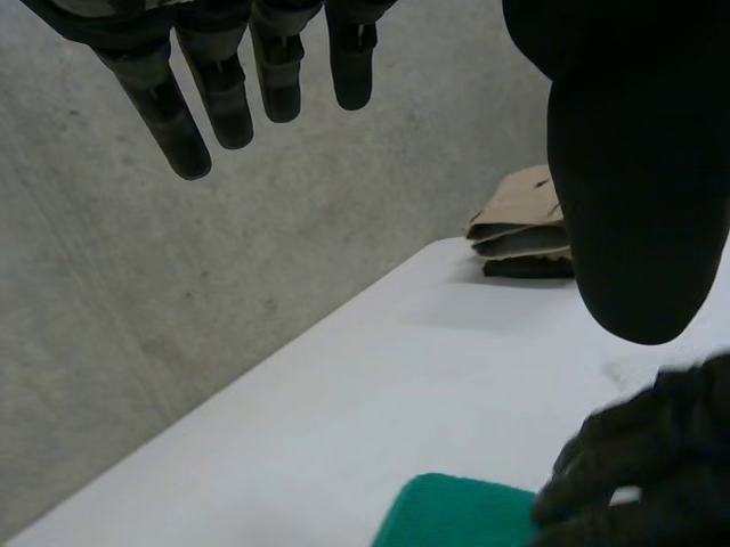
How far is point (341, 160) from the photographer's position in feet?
2.780

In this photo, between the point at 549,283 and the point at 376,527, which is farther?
the point at 549,283

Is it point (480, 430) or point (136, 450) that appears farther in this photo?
point (136, 450)

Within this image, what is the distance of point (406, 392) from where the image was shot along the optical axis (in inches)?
19.15

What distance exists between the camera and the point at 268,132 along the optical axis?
29.24 inches

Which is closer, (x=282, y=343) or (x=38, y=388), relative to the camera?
(x=38, y=388)

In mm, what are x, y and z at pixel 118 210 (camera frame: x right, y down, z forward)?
(-329, -89, 590)

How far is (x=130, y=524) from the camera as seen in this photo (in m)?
0.448

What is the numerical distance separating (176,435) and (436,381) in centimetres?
36.1

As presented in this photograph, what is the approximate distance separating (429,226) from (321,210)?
30.2 cm

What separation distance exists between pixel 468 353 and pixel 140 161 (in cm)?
50.1

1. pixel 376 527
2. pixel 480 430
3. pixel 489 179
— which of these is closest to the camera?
pixel 376 527

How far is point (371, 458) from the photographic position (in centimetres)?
40.7

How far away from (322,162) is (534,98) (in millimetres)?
864

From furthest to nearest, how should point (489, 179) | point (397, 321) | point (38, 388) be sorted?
point (489, 179), point (397, 321), point (38, 388)

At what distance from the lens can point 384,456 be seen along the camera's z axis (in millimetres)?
403

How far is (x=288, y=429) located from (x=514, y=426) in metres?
0.253

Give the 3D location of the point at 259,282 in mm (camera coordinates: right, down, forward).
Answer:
(-173, 8, 729)

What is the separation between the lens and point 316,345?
700 mm

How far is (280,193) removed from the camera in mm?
756

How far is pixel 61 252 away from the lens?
1.796ft

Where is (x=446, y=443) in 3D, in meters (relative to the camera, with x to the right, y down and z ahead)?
(0.070, 0.146, 0.391)

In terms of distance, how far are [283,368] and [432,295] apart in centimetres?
25.8
